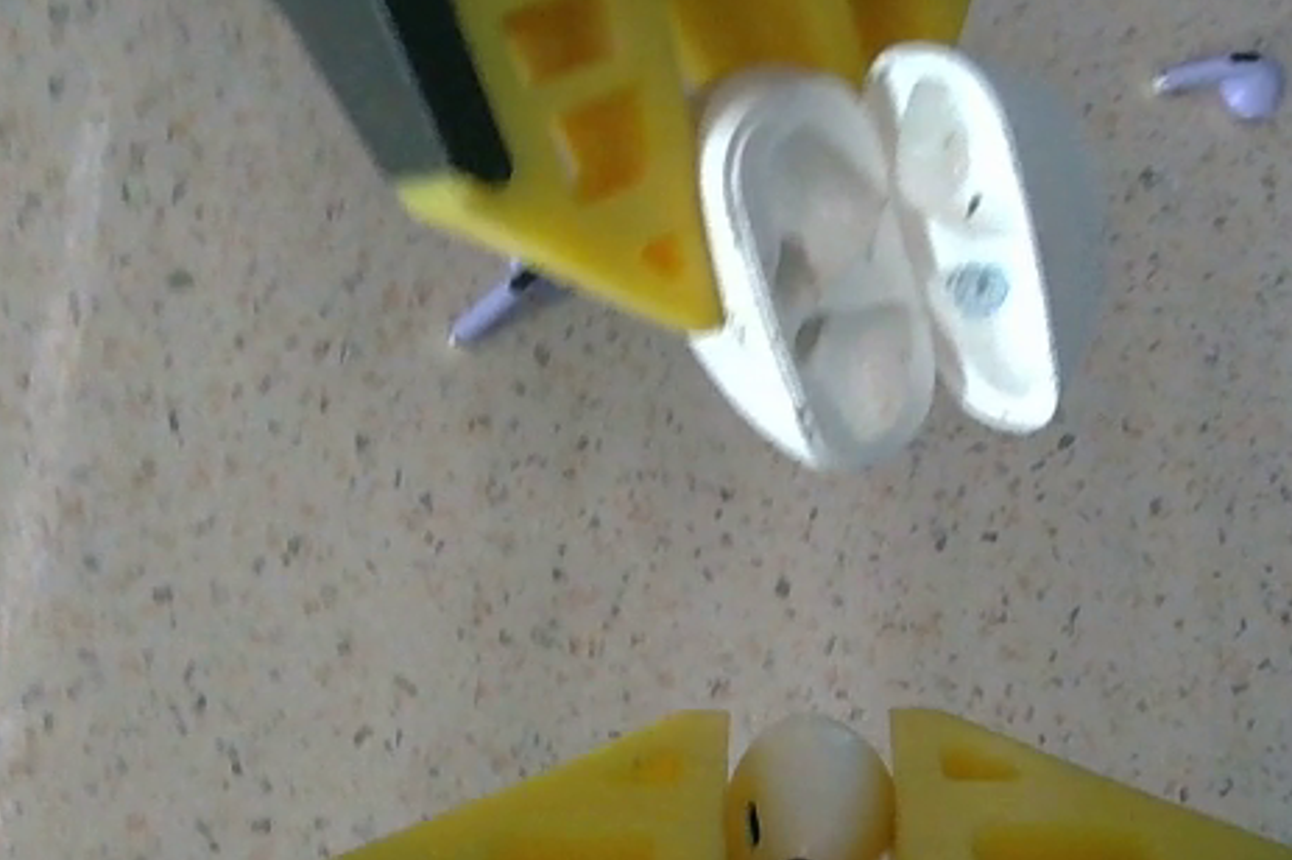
Prompt: From the camera, how far is the open case?
(A) 6 cm
(B) 12 cm
Response: B

Prompt: Report the depth value at the white earbud.
(A) 14 cm
(B) 8 cm
Response: B

Prompt: Set the gripper width for the open case: how wide is it?
(A) 6 cm
(B) 4 cm
Response: B

